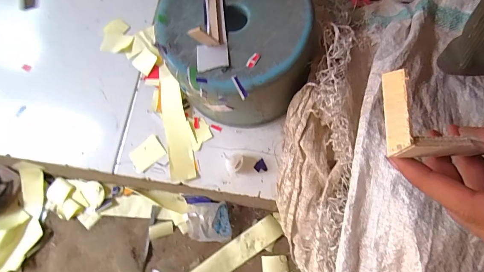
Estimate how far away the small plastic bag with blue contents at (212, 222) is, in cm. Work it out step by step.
Edges: (185, 222), (230, 222)
Physical size ≈ 8.7 cm
Apparent size = 230 - 185 = 45 px
Focal length ≈ 300 px
Distance = focal length × physical size / apparent size = 300 × 8.7 / 45 = 58.0 cm
